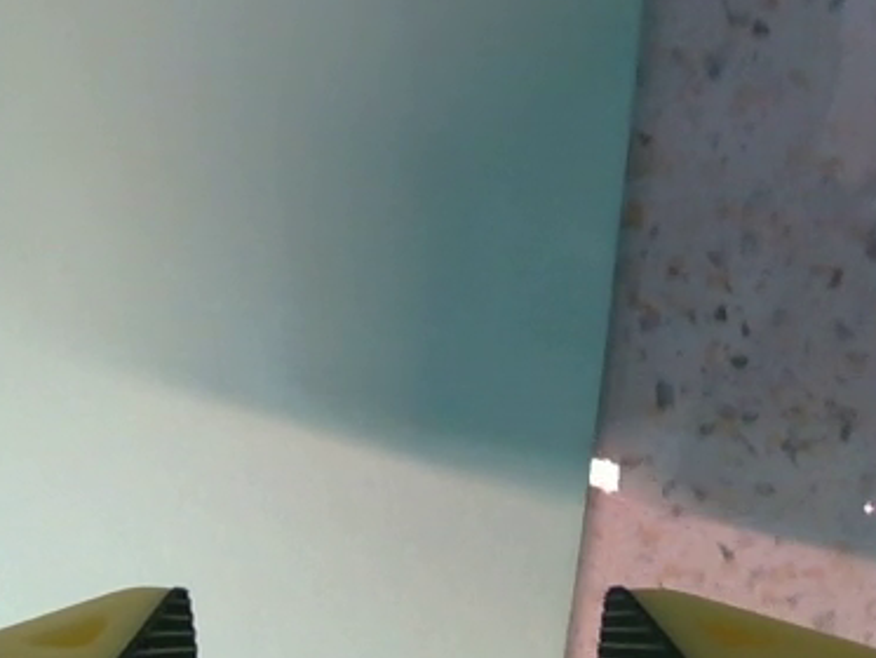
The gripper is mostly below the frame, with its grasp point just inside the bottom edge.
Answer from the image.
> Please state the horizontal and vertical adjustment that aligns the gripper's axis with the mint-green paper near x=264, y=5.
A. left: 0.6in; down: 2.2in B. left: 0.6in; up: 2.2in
B
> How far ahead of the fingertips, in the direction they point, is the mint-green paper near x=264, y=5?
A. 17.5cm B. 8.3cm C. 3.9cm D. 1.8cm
C
